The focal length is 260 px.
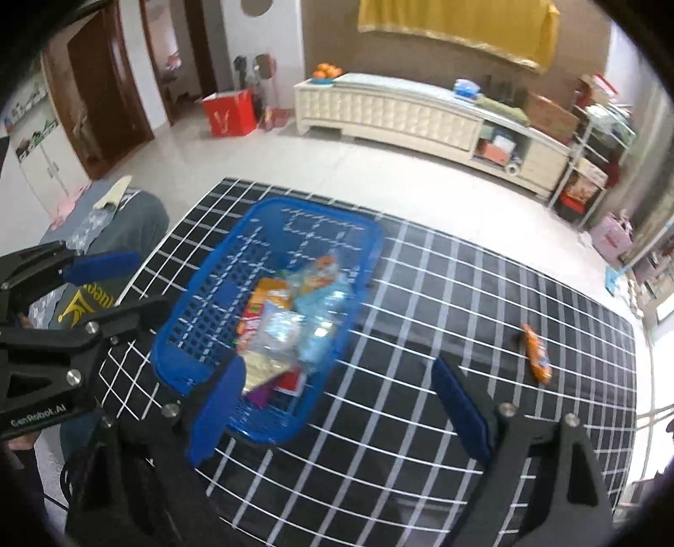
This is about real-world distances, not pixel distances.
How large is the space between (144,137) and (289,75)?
1768 millimetres

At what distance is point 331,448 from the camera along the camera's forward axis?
0.886 feet

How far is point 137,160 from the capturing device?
167.9cm

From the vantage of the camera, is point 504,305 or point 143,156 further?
point 143,156

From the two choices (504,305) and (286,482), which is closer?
(286,482)

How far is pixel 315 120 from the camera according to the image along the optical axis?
1.427 m

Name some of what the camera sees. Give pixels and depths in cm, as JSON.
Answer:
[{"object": "white grid", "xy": [421, 336], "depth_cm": 34.7}, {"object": "red box", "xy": [229, 113], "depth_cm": 143.7}]

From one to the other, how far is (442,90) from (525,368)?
1.553 metres

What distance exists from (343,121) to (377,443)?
5.391 ft

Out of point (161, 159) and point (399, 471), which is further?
point (161, 159)

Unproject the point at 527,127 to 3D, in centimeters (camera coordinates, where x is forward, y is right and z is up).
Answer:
(91.8, 103.2, 86.5)

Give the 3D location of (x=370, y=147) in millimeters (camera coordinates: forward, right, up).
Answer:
(1420, 202, 850)

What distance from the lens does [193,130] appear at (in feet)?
6.022

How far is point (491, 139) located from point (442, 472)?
159.2 centimetres

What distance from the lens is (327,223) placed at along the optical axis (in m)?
0.326

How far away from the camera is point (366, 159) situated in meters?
1.344

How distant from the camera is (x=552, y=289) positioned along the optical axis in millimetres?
381

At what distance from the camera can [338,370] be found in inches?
12.79
